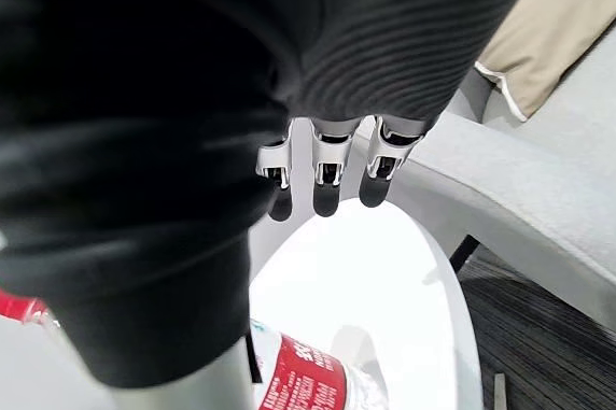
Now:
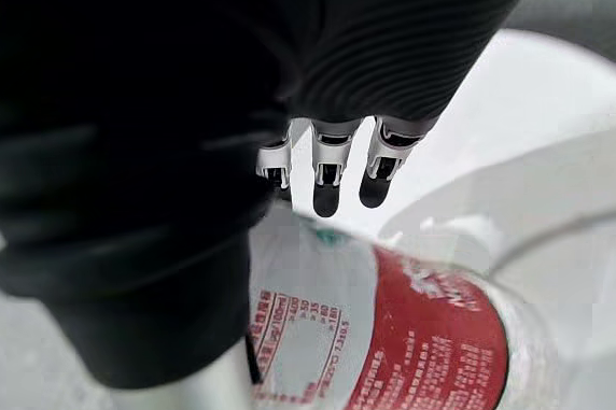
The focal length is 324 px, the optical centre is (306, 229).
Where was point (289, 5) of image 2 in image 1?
on the gripper
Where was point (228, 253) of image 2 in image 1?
on the gripper
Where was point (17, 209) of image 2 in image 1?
on the gripper
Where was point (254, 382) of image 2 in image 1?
on the gripper
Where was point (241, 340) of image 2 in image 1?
on the gripper
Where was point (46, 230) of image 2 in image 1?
on the gripper
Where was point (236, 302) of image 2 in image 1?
on the gripper
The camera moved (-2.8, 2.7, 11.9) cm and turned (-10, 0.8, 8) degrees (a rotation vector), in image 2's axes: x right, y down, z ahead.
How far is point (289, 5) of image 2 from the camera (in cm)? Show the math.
In image 1: it moves with the camera, so can't triangulate
Estimated depth ≈ 4.2 cm
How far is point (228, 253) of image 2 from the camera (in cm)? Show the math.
In image 1: it moves with the camera, so can't triangulate
Estimated depth ≈ 5.6 cm
